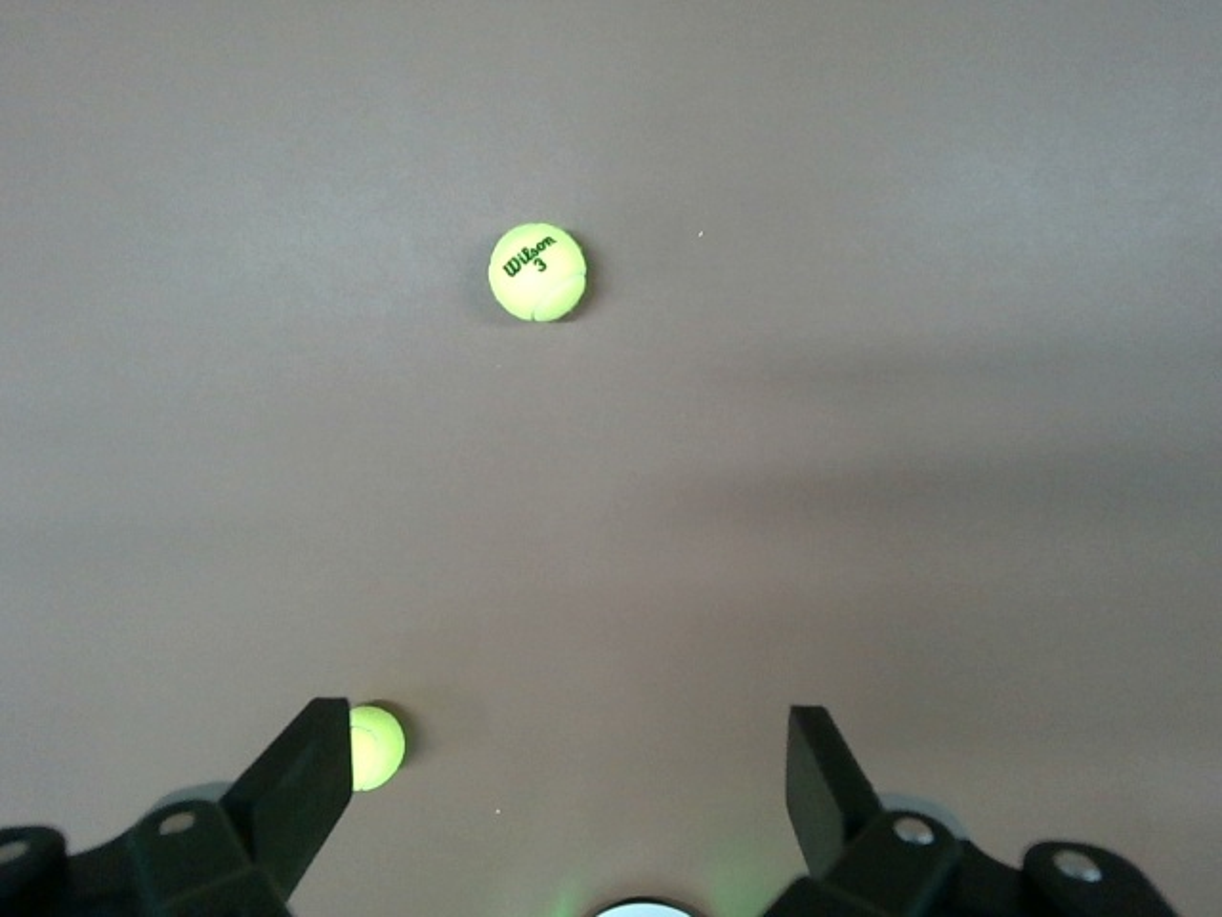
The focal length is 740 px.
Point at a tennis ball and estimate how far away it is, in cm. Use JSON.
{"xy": [537, 268], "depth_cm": 50.0}
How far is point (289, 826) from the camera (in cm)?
12.5
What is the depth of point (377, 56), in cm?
53.1
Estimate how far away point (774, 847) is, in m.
0.669
